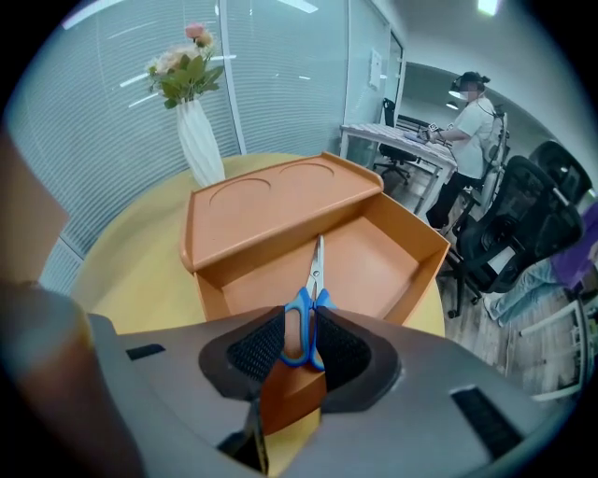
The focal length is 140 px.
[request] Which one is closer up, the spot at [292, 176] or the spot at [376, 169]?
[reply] the spot at [292, 176]
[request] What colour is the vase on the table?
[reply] The vase is white.
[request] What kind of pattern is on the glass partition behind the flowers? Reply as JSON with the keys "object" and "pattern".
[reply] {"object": "glass partition", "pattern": "thin horizontal lines"}
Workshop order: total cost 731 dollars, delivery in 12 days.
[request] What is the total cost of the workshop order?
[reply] 731 dollars
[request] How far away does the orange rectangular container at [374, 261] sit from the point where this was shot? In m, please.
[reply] 0.169 m
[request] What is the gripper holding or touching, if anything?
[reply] A pair of scissors
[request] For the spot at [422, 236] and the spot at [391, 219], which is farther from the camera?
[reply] the spot at [391, 219]
